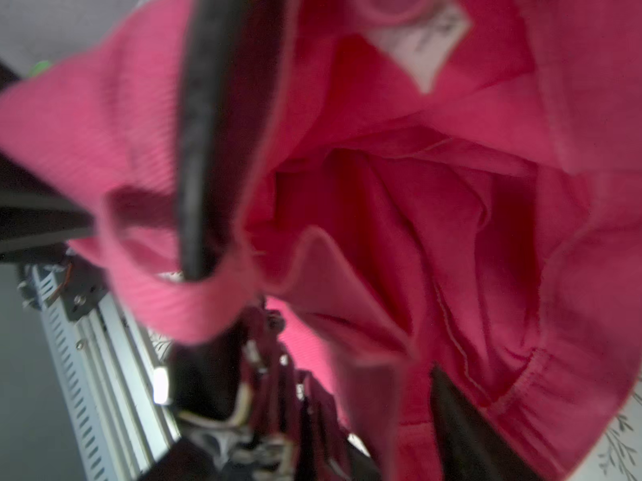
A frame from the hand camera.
Let me know the depth of the spot at x=112, y=157. Round it.
Answer:
6 cm
Let me know the depth of the spot at x=84, y=162. Round it.
Answer:
6 cm
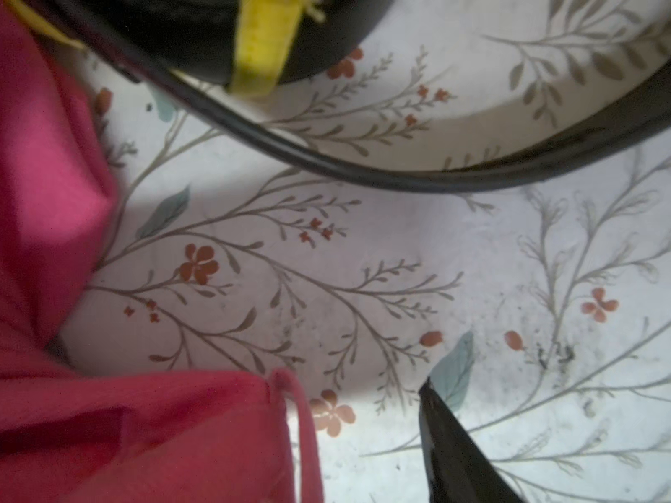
Let me know the depth of the spot at x=22, y=247. Round it.
Answer:
11 cm
Let me know the depth of the spot at x=519, y=307. Round it.
Answer:
10 cm
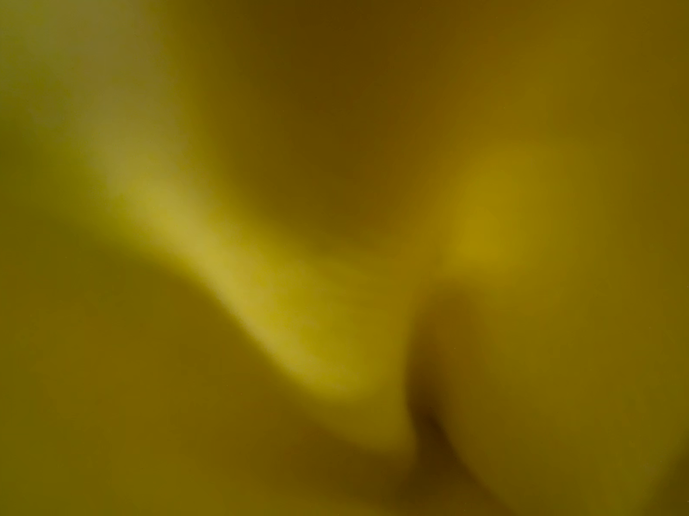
Let me know the depth of the spot at x=441, y=467. Round it.
Answer:
2 cm
Let me know the depth of the spot at x=429, y=417. Round it.
Answer:
2 cm
